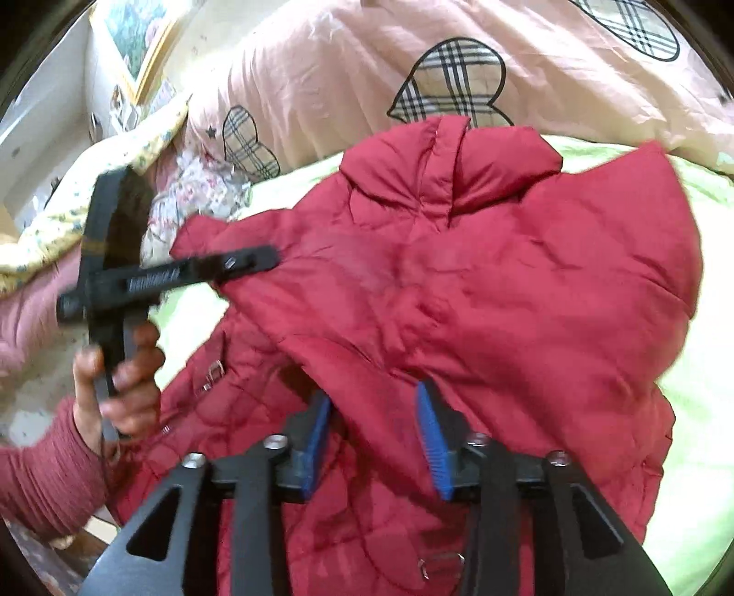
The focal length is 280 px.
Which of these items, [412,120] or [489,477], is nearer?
[489,477]

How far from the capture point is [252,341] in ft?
0.753

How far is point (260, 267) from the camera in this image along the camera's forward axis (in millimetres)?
180

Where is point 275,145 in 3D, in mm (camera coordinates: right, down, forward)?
(-188, -330, 467)

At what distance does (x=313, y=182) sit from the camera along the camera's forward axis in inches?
19.45

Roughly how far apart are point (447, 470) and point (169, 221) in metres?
0.771

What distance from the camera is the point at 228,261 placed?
168 mm

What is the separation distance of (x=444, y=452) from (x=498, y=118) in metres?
0.393

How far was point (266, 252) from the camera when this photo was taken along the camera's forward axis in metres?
0.182

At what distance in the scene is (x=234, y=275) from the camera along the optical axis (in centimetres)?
17.1

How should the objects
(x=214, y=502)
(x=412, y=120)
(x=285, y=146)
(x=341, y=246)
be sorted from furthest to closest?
(x=285, y=146) > (x=412, y=120) > (x=341, y=246) > (x=214, y=502)

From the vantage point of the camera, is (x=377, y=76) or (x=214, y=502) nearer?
(x=214, y=502)

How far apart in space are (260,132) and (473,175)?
1.429 feet

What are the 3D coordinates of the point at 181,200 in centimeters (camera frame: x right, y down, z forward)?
(-47.8, -28.4, 56.0)

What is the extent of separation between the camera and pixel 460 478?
0.211ft

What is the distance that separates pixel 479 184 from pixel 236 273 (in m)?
0.238

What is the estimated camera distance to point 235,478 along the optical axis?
0.205 ft

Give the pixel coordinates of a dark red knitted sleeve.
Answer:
(46, 486)
